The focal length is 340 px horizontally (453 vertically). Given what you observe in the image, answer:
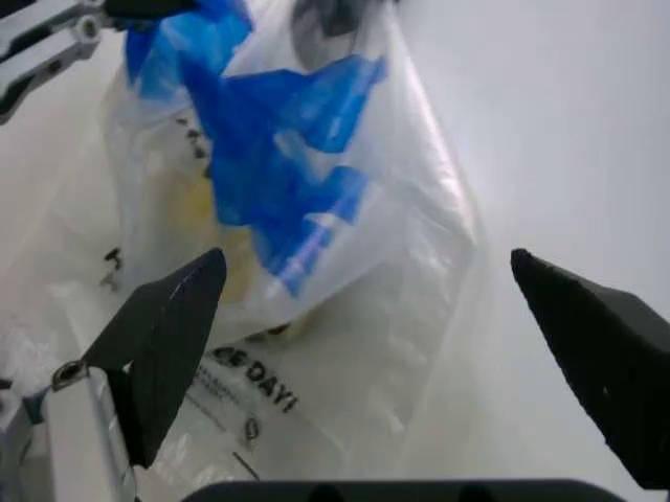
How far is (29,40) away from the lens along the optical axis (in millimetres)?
165

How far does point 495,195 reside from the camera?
27.0cm

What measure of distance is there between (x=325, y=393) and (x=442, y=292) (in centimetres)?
12.1

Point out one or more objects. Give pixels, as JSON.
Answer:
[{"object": "bag", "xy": [345, 272]}]

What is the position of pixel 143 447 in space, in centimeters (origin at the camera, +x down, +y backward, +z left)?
(3.2, -7.4, 4.2)

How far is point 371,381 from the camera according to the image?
28.9 centimetres

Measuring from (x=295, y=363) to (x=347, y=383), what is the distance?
0.047 m

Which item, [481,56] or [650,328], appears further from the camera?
[481,56]

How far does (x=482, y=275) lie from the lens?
27.9cm

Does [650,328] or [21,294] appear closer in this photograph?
[650,328]

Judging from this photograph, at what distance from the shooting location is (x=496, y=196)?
0.886 ft

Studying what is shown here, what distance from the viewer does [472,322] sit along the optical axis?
0.286 meters

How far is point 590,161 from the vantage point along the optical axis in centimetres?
24.9

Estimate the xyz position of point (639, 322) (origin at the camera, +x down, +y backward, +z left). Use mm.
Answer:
(12, -75, -68)

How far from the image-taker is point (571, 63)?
24.6cm

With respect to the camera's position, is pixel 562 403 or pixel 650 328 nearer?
pixel 650 328

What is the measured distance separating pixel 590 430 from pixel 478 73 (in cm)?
23.1

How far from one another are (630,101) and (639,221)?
64 mm
